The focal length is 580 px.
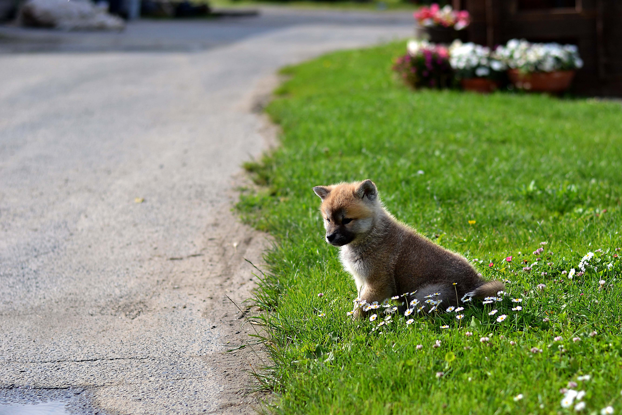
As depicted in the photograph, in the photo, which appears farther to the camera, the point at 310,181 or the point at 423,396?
the point at 310,181

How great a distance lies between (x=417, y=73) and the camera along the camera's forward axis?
12.4 metres

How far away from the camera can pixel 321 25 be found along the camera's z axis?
27656 mm

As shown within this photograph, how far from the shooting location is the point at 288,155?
26.7 feet

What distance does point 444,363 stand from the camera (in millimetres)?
3590

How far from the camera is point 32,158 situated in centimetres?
877

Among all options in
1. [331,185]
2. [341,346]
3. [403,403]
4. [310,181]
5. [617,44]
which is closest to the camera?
[403,403]

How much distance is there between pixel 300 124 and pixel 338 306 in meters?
5.64

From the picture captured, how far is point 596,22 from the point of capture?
12594 millimetres

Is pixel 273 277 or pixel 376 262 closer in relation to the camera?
pixel 376 262

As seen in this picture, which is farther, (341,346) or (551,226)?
(551,226)

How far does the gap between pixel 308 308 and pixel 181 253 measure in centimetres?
201

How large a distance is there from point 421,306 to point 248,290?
1.73 m

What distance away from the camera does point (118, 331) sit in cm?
461

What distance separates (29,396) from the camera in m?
3.86

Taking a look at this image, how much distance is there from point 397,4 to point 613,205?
38.4 metres

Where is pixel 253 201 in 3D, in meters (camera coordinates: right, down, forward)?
(-0.69, -0.07, 6.89)

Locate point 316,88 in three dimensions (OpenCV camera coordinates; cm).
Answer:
(12, -267, 1309)

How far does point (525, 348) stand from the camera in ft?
11.8

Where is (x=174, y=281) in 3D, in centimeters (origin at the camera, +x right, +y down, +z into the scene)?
(-127, 68, 541)

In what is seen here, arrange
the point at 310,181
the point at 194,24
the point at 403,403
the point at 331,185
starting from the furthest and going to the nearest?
the point at 194,24
the point at 310,181
the point at 331,185
the point at 403,403

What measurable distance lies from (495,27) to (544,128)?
4924 millimetres

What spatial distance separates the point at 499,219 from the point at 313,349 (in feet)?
8.97
